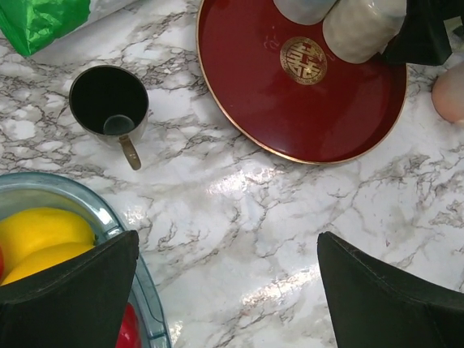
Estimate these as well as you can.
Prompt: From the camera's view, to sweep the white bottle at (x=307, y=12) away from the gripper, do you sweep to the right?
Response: yes

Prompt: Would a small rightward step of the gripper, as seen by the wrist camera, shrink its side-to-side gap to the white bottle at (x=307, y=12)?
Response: yes

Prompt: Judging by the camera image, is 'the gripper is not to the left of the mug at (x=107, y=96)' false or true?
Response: true

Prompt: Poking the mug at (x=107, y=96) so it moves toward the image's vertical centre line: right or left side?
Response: left

